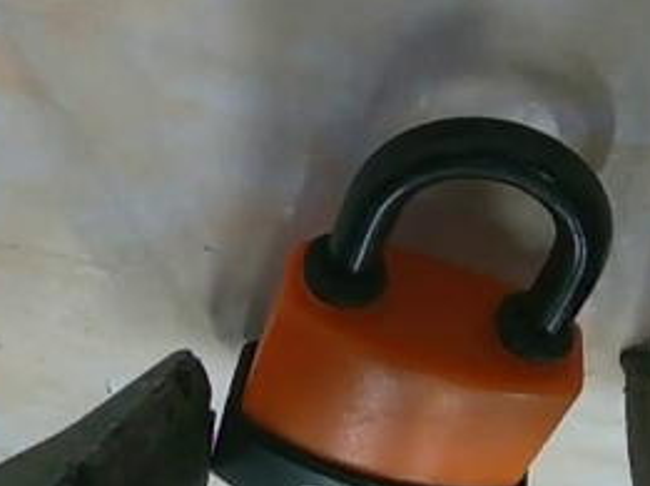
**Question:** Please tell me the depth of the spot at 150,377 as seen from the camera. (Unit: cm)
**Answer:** 13.7 centimeters

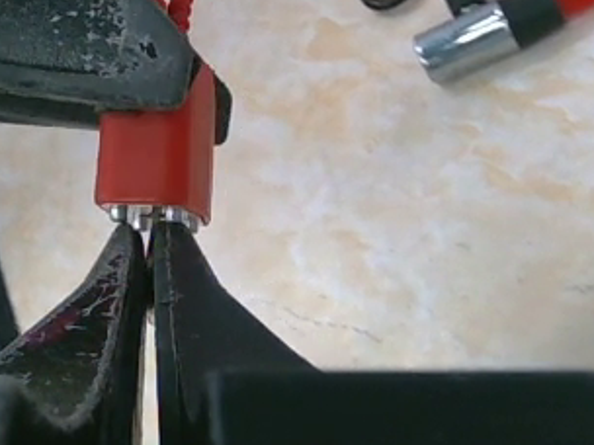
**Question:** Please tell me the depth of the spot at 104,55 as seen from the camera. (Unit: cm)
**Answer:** 12.8 centimeters

